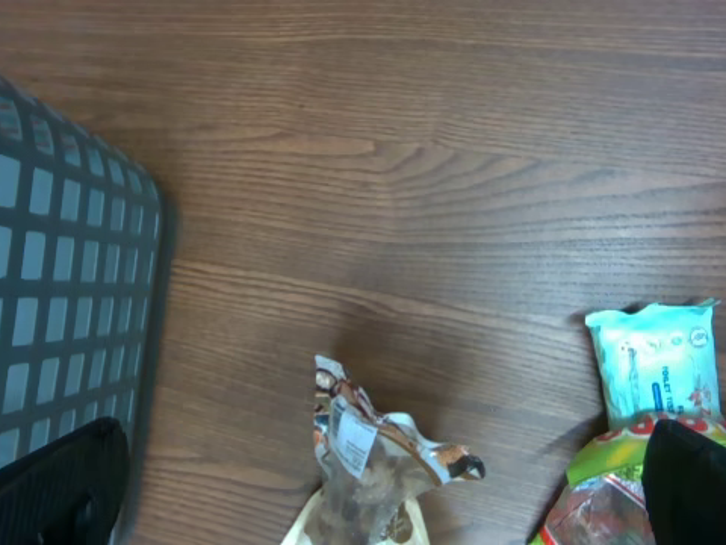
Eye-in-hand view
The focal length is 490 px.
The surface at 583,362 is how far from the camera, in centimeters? about 35.9 centimeters
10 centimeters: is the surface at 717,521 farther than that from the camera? no
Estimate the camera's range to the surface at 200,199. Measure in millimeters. about 433 millimeters
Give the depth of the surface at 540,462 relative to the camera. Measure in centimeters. about 36.1 centimeters
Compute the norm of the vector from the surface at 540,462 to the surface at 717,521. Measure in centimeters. about 32.0 centimeters
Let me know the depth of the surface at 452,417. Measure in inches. about 14.8 inches
